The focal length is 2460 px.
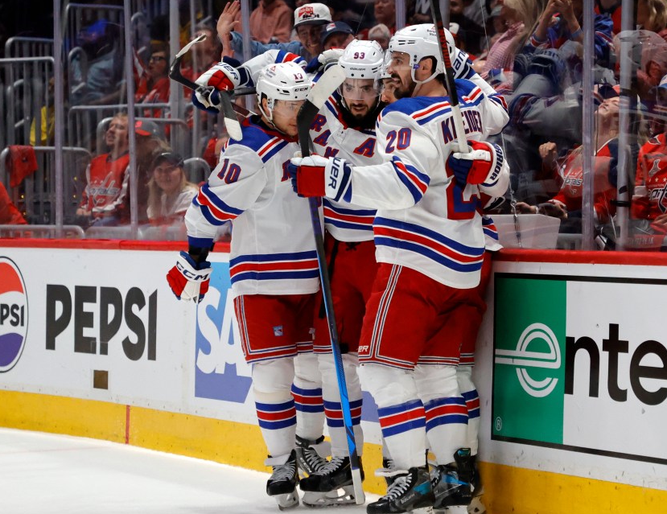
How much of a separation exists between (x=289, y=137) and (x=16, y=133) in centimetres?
511

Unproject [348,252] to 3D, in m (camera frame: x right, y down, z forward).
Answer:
(0.05, -0.01, 8.03)

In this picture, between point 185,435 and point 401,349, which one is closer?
point 401,349

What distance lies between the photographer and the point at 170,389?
33.9 ft

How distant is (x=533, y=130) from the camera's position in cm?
858

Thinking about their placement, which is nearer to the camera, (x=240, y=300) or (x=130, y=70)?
(x=240, y=300)

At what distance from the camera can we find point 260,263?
317 inches

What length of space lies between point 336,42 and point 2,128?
10.6ft

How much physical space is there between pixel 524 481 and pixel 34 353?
15.2ft

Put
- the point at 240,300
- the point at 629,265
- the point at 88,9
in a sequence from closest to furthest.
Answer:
the point at 629,265 < the point at 240,300 < the point at 88,9

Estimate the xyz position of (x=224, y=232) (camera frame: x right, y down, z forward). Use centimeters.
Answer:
(-46, -10, 1041)

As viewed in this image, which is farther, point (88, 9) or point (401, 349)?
point (88, 9)

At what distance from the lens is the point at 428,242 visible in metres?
7.24

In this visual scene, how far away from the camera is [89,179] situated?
1205 centimetres

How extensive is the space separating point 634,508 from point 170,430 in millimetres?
3805

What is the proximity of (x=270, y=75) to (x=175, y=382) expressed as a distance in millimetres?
2634

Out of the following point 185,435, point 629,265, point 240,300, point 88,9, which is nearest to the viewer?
point 629,265

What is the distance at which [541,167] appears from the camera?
8466 mm

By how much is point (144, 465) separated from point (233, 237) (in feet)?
5.78

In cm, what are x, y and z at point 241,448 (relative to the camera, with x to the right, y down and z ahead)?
(-36, 74, 957)

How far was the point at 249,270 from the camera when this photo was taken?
809cm

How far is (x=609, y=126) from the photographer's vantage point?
772 cm

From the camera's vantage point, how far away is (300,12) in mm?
10216
